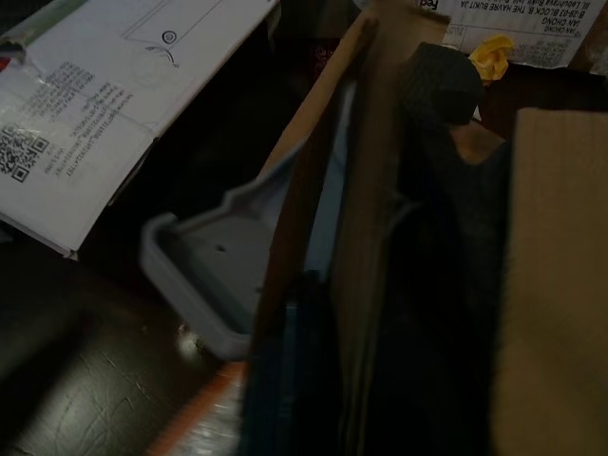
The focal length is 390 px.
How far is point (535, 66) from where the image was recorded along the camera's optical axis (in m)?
0.233

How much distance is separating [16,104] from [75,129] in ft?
0.117

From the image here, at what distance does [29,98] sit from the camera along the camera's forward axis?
0.585 feet

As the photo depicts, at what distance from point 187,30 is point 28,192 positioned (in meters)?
0.107

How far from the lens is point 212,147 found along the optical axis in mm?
212

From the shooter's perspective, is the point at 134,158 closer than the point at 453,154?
No

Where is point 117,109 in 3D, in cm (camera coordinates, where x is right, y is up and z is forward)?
(-8.4, 5.2, 17.5)

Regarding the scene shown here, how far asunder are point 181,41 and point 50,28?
7.0 cm

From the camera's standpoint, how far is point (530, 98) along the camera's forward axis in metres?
0.226

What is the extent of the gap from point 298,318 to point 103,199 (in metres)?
0.124

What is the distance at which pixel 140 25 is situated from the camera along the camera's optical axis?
0.195 m

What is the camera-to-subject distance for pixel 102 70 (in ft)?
0.607

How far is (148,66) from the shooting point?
185 millimetres

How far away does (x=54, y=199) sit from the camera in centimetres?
15.8

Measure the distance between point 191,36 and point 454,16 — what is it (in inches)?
6.00

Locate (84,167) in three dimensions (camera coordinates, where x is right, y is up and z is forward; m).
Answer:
(-0.092, 0.023, 0.161)

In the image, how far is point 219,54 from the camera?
18.8 cm

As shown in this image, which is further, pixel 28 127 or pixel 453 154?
pixel 28 127

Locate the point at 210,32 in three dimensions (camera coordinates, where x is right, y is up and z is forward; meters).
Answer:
(-0.047, 0.096, 0.193)

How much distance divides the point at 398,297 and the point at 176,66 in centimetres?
15.9
